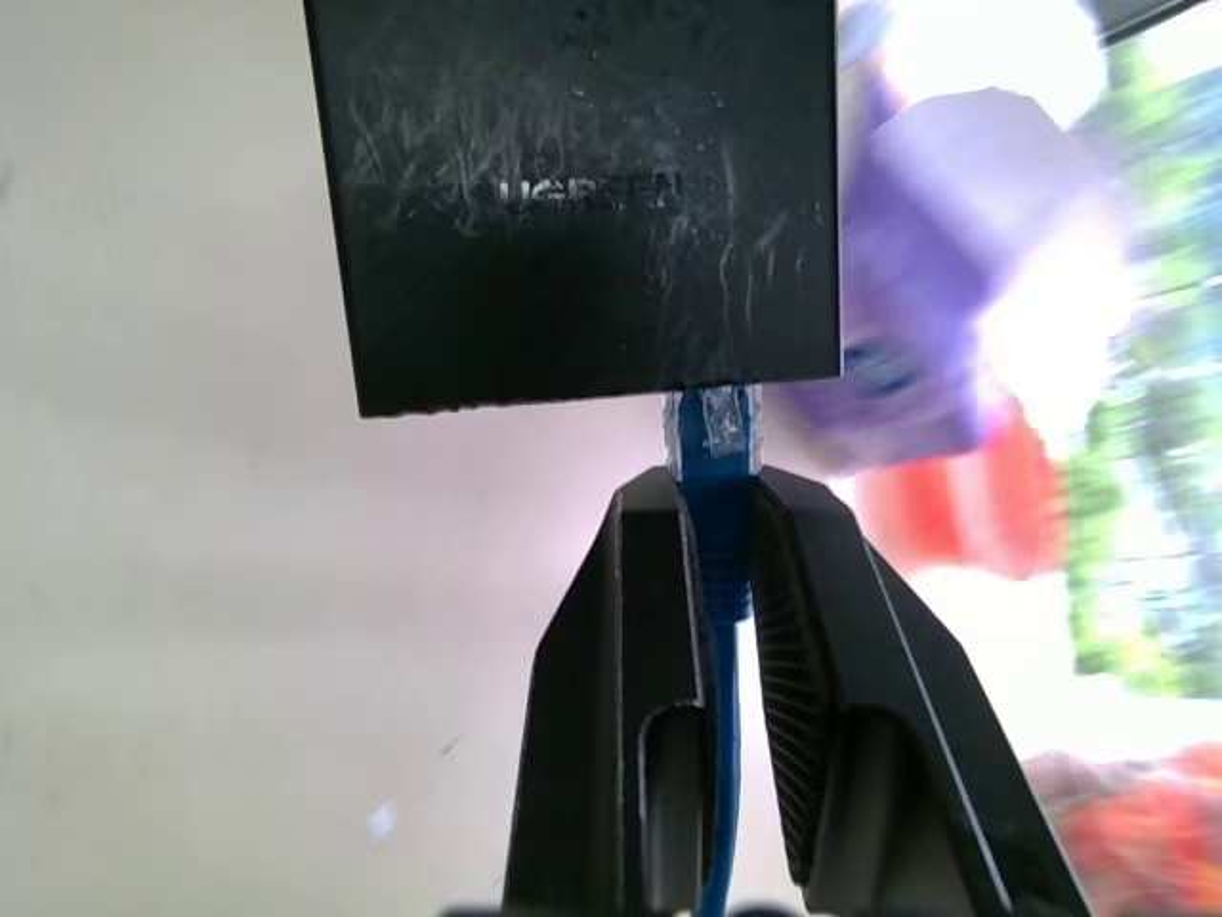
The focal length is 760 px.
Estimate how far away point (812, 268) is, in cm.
7.4
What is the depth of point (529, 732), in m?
0.061
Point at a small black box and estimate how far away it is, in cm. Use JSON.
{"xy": [583, 190], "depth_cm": 7.1}
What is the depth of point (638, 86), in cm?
6.9
